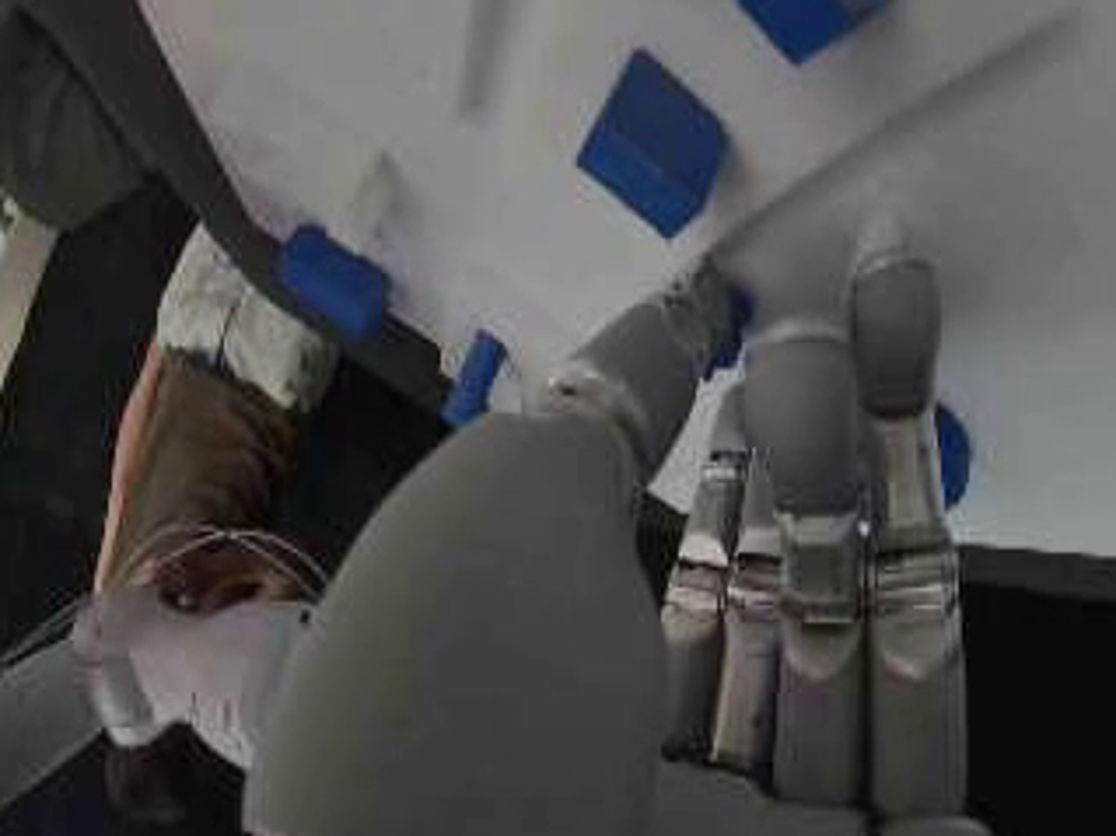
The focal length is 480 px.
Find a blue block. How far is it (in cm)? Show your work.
Position in the image: (655, 148)
Opposite edges: (606, 104), (709, 188)
Size in pixels = √((709 − 606)² + (188 − 104)²) = 133 px
Physical size ≈ 1.9 cm
Depth = focal length × physical size ÷ size in pixels = 480 × 1.9 ÷ 133 = 6.9 cm
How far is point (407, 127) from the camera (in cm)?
11.4
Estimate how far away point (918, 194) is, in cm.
7.0
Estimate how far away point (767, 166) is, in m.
0.07
